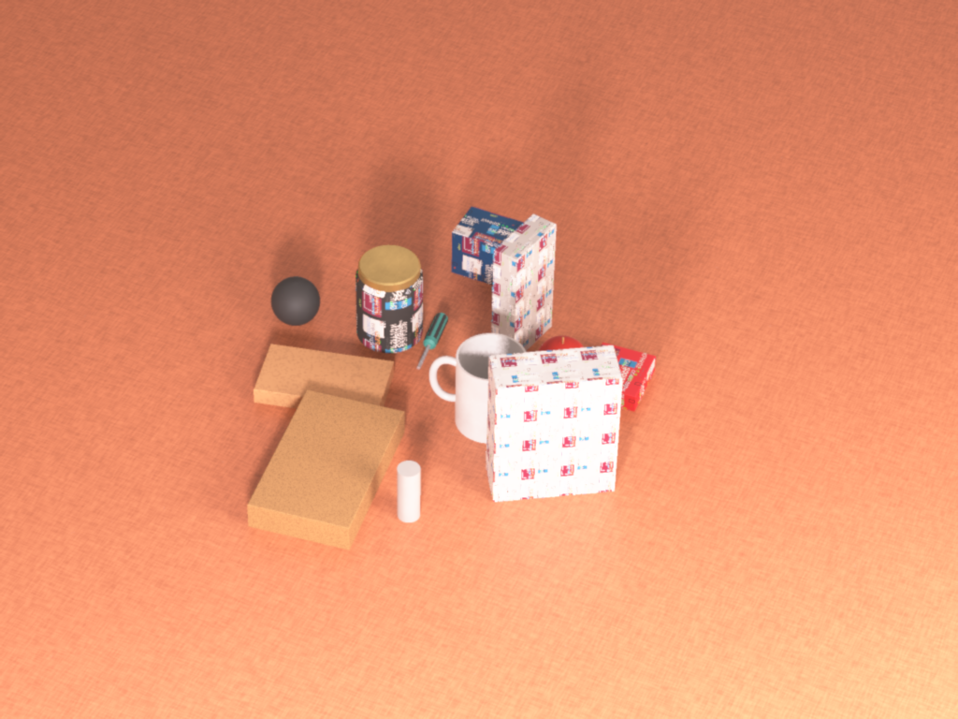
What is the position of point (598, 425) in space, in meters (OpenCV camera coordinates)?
(0.148, 0.082, 3.374)

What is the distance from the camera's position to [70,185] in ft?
12.775

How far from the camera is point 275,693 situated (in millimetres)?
3199

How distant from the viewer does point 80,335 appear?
3657 mm

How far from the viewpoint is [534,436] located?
3.371 metres

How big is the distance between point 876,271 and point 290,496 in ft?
3.054

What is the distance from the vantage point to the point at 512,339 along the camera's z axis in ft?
11.493

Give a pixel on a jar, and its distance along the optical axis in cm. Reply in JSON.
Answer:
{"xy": [389, 299], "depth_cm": 357.0}

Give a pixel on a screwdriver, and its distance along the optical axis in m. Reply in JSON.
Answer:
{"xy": [433, 334], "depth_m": 3.644}

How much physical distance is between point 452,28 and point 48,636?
1.345 m

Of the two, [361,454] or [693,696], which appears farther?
[361,454]

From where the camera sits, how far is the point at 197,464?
347.9 centimetres

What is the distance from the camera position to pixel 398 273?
3.573m

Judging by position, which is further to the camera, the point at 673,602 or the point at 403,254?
the point at 403,254

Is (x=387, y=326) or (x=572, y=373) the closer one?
(x=572, y=373)

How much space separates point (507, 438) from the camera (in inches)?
132.53

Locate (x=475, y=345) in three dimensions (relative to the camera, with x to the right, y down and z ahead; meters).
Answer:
(-0.004, -0.018, 3.515)

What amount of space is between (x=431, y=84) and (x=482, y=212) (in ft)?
1.326

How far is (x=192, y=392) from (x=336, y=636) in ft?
1.547
